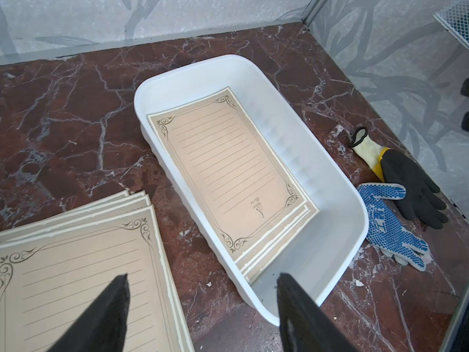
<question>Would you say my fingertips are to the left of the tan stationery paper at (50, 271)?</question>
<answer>no</answer>
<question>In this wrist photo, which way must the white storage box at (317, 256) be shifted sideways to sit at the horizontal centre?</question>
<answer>left</answer>
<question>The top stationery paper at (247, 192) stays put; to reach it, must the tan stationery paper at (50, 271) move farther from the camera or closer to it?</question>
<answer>farther</answer>
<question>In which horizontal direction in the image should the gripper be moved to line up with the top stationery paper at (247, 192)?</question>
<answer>right</answer>
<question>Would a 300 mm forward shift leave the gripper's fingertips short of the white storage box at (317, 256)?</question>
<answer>no</answer>
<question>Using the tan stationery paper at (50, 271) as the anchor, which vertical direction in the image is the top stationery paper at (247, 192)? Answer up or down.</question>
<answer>up</answer>
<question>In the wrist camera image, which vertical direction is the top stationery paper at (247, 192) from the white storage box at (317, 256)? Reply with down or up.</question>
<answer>up</answer>
